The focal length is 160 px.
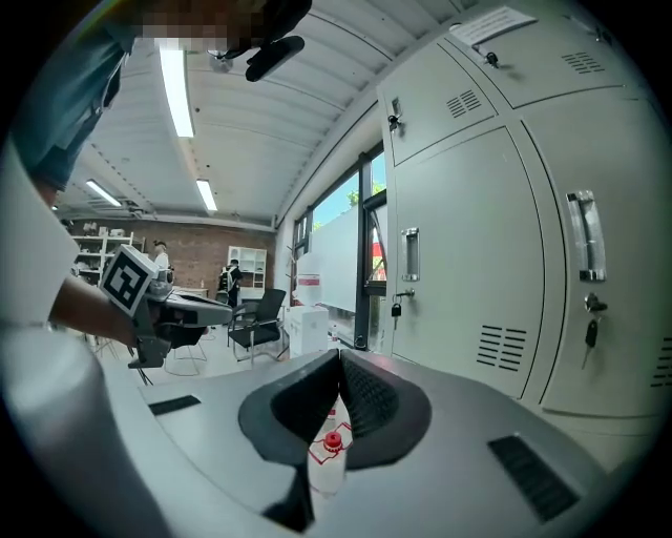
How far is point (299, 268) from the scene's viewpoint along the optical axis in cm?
158.0

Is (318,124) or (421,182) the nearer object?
(421,182)

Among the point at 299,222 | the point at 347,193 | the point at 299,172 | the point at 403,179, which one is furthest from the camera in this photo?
the point at 299,222

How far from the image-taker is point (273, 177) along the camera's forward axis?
108.50 inches

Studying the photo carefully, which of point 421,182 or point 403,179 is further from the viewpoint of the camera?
point 403,179

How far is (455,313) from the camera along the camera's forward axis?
0.239m

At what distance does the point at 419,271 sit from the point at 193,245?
5.787 metres

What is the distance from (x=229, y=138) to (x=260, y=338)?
2.810 meters

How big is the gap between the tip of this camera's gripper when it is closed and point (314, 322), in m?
1.456

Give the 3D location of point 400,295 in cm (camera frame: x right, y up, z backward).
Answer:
(13.6, -5.5, -32.8)

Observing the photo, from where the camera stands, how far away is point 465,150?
0.694 ft

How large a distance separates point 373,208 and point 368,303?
1019mm

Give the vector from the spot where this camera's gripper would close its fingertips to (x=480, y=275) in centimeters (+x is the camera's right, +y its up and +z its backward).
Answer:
(24.0, 4.5, -10.1)

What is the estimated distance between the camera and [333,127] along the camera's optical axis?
1.642 meters

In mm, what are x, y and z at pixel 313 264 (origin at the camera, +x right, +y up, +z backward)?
(-238, 63, -1552)

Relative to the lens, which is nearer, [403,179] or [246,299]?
[403,179]

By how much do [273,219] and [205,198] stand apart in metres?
2.316

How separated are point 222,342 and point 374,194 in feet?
11.264

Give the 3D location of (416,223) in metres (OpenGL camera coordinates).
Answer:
(0.172, 0.104, -0.319)

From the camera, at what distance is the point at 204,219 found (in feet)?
12.341

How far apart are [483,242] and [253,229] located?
5.479 metres

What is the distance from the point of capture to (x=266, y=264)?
187.59 inches

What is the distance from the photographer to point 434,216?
0.283 m

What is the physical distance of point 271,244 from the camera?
16.033 ft

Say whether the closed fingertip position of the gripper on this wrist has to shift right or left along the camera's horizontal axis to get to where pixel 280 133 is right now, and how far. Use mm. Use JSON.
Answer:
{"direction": "left", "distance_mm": 781}

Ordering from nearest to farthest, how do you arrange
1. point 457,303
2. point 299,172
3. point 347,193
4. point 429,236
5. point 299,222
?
1. point 457,303
2. point 429,236
3. point 347,193
4. point 299,172
5. point 299,222

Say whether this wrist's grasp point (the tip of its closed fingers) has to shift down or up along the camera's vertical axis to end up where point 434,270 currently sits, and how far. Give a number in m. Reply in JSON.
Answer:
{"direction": "up", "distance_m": 0.053}
